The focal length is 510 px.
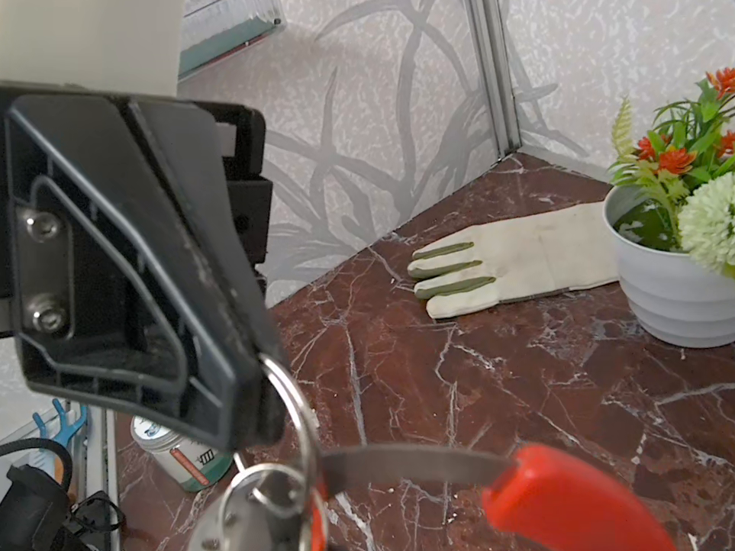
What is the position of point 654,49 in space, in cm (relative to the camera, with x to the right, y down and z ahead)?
(30.9, -23.3, 61.1)

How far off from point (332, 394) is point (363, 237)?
13.32 inches

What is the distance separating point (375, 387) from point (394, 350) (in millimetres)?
51

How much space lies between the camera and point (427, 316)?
631mm

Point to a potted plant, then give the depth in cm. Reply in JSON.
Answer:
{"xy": [683, 288], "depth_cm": 44.2}

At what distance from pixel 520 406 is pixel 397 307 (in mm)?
204

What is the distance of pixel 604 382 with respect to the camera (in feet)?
1.631

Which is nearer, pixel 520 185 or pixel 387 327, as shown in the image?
pixel 387 327

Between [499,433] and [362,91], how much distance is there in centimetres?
49.2

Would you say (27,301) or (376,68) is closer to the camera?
(27,301)

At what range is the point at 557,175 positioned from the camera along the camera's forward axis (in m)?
0.761

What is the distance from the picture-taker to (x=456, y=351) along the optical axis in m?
0.577

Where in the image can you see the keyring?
(414, 467)

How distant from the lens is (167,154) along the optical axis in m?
0.106

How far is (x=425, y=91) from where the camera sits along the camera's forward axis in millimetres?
810

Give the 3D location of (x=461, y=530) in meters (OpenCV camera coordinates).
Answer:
(0.073, 0.194, 0.435)

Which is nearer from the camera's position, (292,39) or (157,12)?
(157,12)

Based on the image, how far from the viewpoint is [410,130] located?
32.53 inches

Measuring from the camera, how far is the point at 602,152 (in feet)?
2.469
